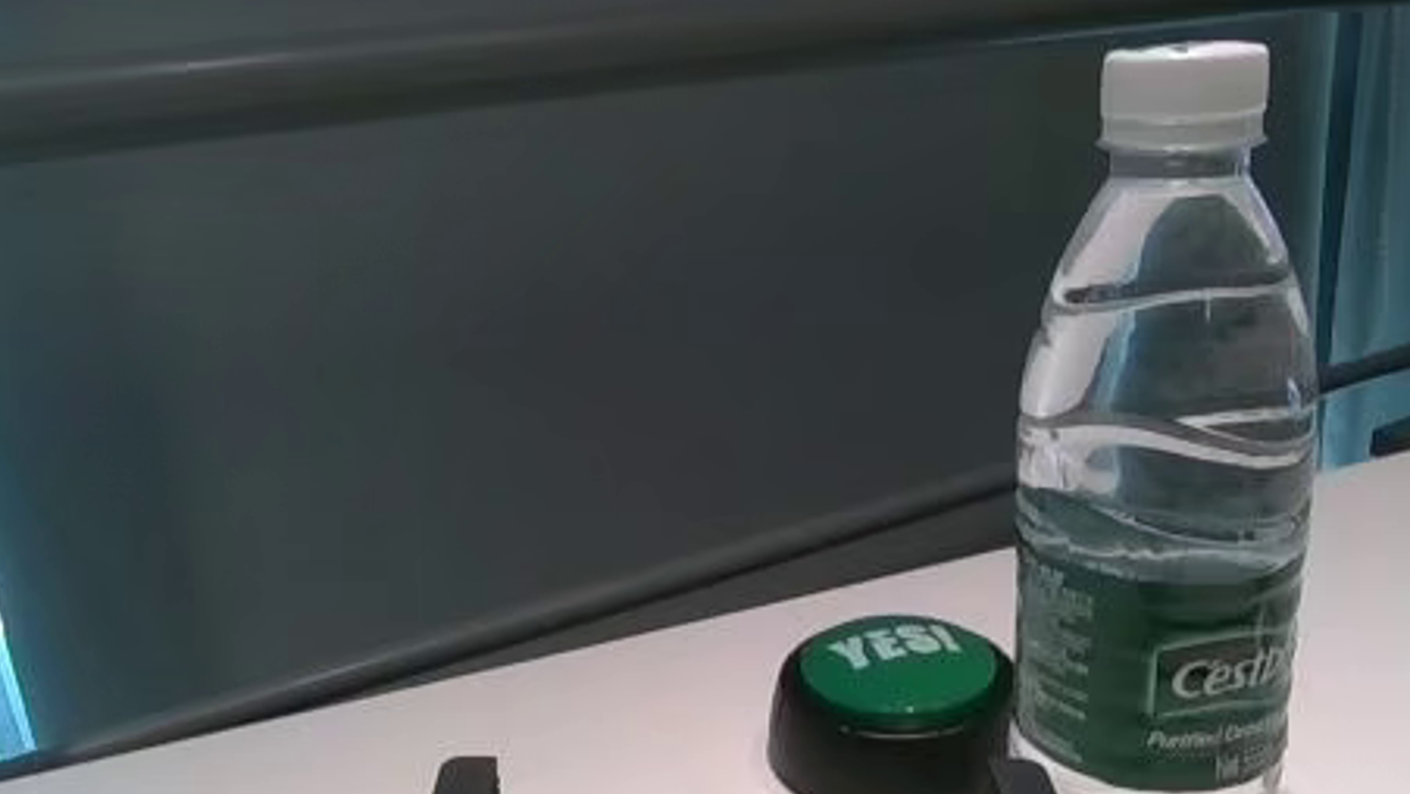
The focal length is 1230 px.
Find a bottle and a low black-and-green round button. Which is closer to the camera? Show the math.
Bottle: at (1170, 392), depth ≈ 25.4 cm
Low black-and-green round button: at (892, 704), depth ≈ 37.7 cm
Depths: 25.4 < 37.7
Closer to the camera: bottle
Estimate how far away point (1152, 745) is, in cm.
27.5
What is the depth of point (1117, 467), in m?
0.260
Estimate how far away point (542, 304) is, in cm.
92.9
